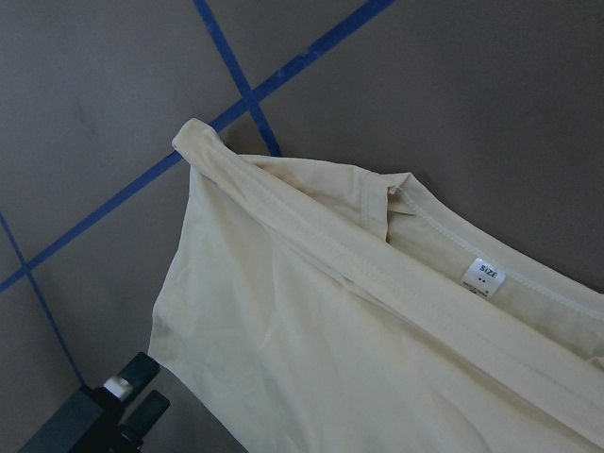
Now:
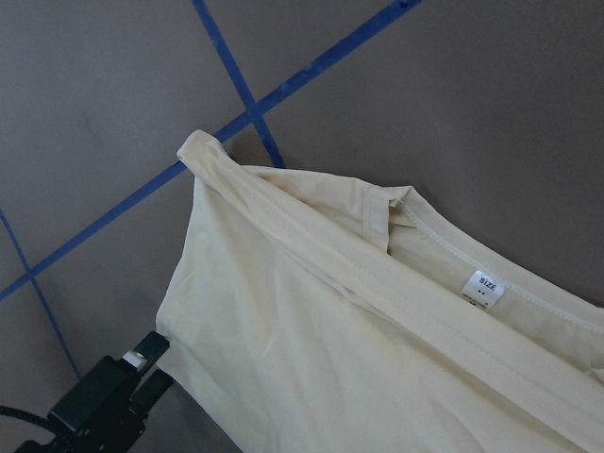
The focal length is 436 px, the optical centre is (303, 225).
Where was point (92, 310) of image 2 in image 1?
[89, 303]
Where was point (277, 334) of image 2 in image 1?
[276, 325]
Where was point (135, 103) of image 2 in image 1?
[129, 92]
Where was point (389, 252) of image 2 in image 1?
[388, 240]
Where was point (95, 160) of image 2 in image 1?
[90, 152]
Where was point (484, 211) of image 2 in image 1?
[484, 198]
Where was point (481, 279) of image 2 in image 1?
[482, 267]
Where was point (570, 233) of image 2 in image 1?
[572, 218]
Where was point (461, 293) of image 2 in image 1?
[461, 282]
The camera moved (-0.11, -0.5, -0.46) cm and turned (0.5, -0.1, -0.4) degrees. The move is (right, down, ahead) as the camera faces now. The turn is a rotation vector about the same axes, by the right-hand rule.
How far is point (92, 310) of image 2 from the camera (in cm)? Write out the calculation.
In image 1: (89, 303)
Lens distortion: small
Corrected for the turn = (89, 303) rotated by (-0.5, 0.1, 0.4) degrees = (89, 305)
Parallax in y = 305 - 310 = -5 px, too small to triangulate
Depth by eye: about 48.8 cm
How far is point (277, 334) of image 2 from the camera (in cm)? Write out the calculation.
In image 1: (276, 325)
Lens distortion: small
Corrected for the turn = (276, 325) rotated by (-0.5, 0.1, 0.4) degrees = (276, 329)
Parallax in y = 329 - 334 = -5 px, too small to triangulate
Depth by eye: about 35.2 cm
